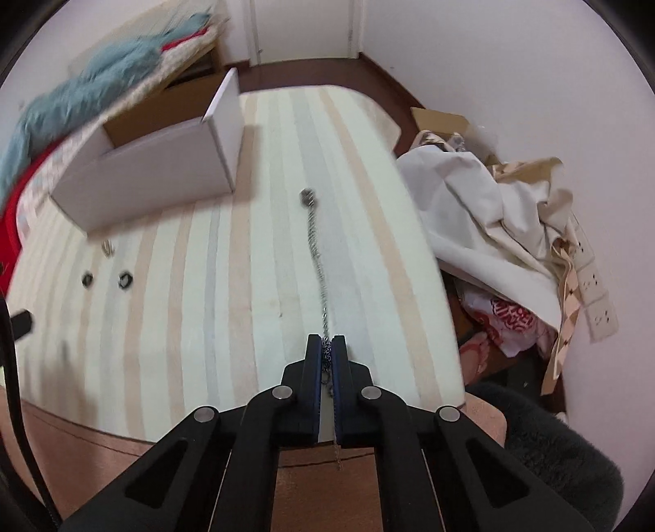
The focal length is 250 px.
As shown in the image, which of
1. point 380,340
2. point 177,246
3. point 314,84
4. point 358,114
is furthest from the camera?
point 314,84

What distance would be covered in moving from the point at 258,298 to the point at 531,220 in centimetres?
57.0

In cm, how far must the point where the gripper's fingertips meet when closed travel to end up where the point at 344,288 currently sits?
3.4

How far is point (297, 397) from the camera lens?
0.074m

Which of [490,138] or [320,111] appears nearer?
[320,111]

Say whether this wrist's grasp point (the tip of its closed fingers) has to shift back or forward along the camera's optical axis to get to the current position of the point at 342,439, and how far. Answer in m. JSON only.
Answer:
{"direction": "back", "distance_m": 0.070}

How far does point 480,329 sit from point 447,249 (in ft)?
0.745

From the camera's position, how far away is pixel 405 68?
3.297ft

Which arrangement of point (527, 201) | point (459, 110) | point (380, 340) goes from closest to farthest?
1. point (380, 340)
2. point (527, 201)
3. point (459, 110)

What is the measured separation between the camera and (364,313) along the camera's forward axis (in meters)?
0.134

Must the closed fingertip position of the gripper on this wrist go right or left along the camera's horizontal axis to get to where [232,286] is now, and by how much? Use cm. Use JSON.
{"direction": "left", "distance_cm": 5.5}

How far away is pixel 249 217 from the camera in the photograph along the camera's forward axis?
16.3 centimetres

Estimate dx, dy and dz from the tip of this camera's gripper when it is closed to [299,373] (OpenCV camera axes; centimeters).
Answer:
(-1.1, -0.1, -4.1)

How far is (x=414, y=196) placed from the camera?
0.619m

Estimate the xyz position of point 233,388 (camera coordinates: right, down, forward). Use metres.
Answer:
(-0.047, 0.056, 0.114)

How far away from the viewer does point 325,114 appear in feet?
0.758

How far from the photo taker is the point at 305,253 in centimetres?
15.0

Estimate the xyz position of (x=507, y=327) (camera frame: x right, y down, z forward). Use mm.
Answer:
(399, 107, 441)

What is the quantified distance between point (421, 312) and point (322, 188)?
0.109 meters

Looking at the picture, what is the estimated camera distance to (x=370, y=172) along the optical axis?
0.609 ft

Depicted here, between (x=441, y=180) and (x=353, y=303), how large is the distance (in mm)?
563

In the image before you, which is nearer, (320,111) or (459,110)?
(320,111)

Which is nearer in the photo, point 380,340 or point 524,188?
point 380,340

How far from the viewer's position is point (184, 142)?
132 millimetres

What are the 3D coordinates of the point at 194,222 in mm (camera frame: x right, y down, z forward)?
(-95, -40, 161)

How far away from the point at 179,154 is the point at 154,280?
0.089 m

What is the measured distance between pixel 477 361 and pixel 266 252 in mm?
562
